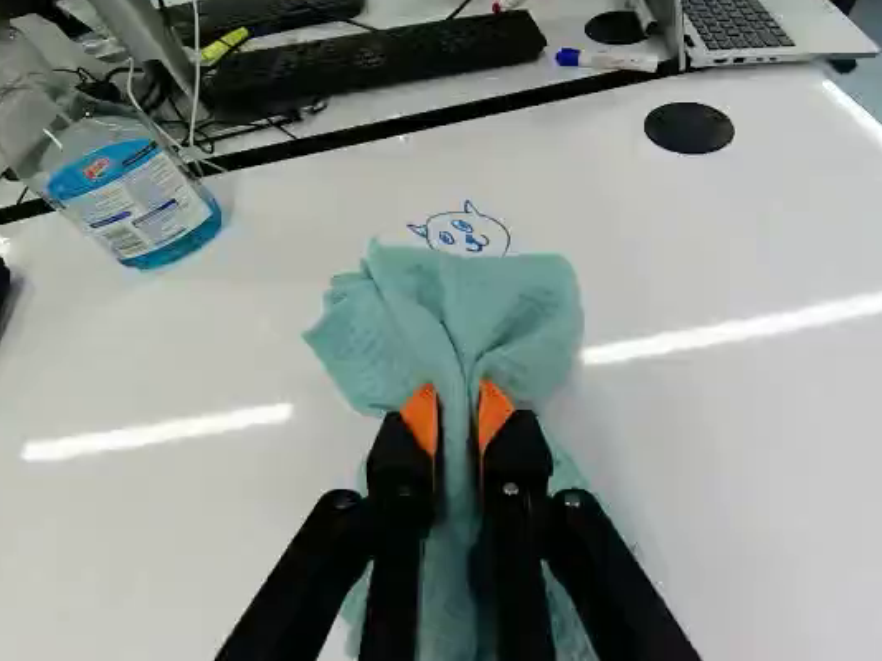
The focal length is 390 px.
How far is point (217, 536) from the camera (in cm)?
27.5
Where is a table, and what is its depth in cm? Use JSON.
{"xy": [770, 466], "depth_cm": 25.8}
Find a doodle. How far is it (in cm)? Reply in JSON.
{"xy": [466, 233], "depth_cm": 38.8}
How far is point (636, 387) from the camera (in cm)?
29.4
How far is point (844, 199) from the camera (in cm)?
35.6
